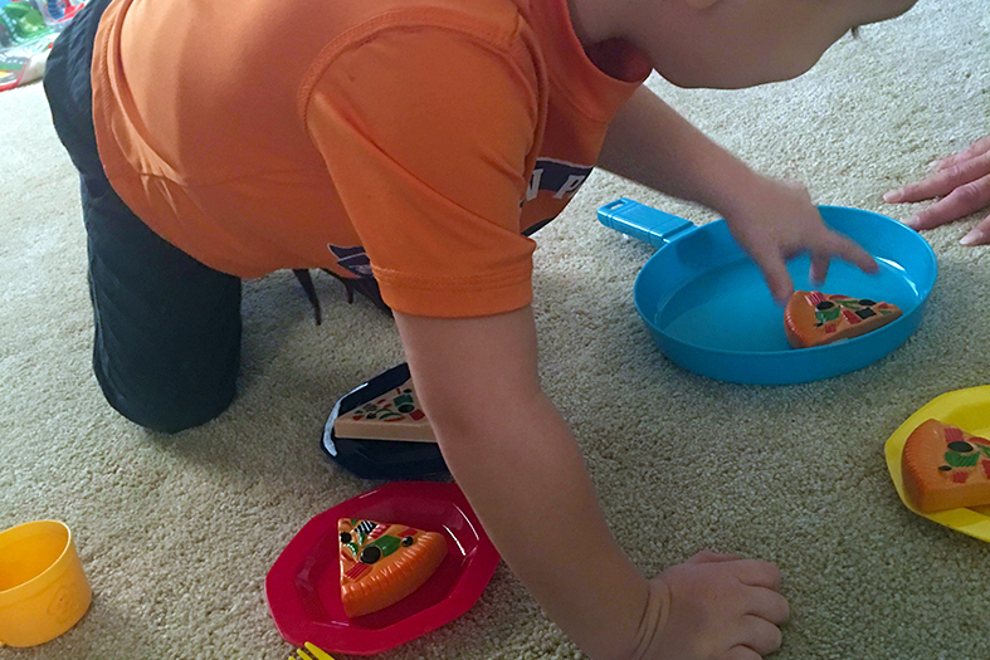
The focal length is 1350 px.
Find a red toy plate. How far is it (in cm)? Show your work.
Position in the image: (410, 615)
Edges: (272, 615), (483, 532)
Span in the image = √((483 - 272)² + (615 - 532)²) = 227 px
Real span ≈ 11.1 cm
Depth = focal length × real span / span in the image = 1350 × 11.1 / 227 = 66.0 cm
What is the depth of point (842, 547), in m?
0.628
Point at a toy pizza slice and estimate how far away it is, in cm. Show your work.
Position in the image: (833, 317)
Edges: (784, 322), (900, 312)
Span in the image = √((900 - 784)² + (322 - 312)²) = 116 px
Real span ≈ 6.3 cm
Depth = focal length × real span / span in the image = 1350 × 6.3 / 116 = 73.3 cm
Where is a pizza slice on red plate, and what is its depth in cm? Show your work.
Position in the image: (384, 562)
Edges: (341, 581), (444, 538)
Span in the image = √((444 - 341)² + (581 - 538)²) = 112 px
Real span ≈ 5.4 cm
Depth = focal length × real span / span in the image = 1350 × 5.4 / 112 = 65.1 cm
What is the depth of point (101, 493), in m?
0.755
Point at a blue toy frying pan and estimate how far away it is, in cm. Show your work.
Position in the image: (741, 304)
Edges: (633, 289), (927, 299)
Span in the image = √((927 - 633)² + (299 - 289)²) = 294 px
Real span ≈ 17.6 cm
Depth = focal length × real span / span in the image = 1350 × 17.6 / 294 = 80.8 cm
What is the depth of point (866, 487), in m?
0.654
